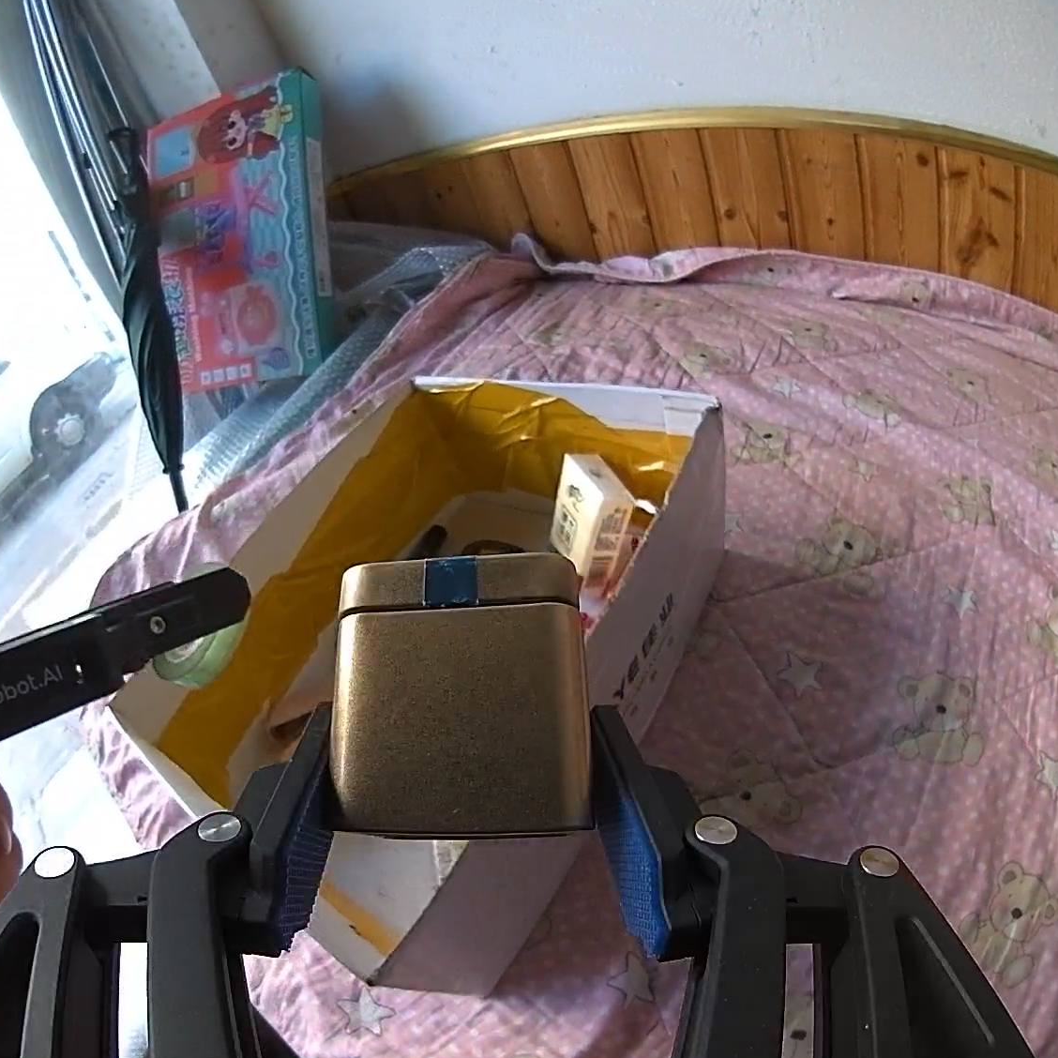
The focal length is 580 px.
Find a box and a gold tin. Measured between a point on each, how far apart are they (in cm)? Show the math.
Box: at (236, 167), depth ≈ 65.0 cm
Gold tin: at (460, 692), depth ≈ 9.8 cm
Difference across the image ≈ 69.0 cm
Depth difference = 65.0 − 9.8 = 55.2 cm
Distance = √(difference across the image² + depth difference²) = √(69.0² + 55.2²) = 88.4 cm
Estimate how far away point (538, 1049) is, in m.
0.194
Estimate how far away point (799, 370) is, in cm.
44.5
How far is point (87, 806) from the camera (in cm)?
152.3
